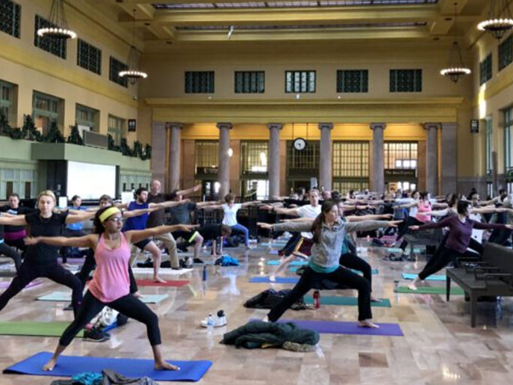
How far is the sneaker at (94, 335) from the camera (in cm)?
680.9
